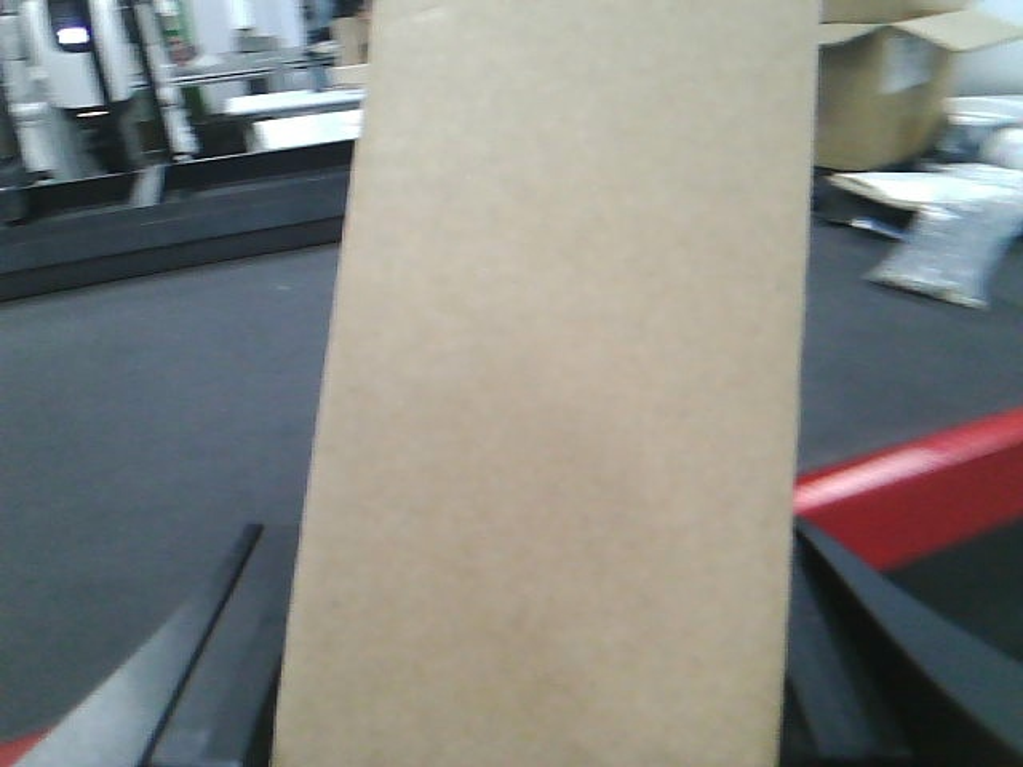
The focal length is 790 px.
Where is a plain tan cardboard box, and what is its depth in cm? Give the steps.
Location: (560, 400)
Edge pixels: (324, 371), (798, 397)
Apparent span = sqrt((798 - 324)**2 + (397 - 371)**2) = 475 px
Actual span ~ 5.0 cm
Distance = focal length * actual span / apparent span = 790 * 5.0 / 475 = 8.3 cm
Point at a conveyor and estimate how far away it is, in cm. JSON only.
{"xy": [144, 417], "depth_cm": 81.0}
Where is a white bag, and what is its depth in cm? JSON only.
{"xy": [953, 248], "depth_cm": 92.2}
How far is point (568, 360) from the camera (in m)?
0.081
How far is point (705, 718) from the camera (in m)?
0.076
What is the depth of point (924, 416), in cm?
68.3
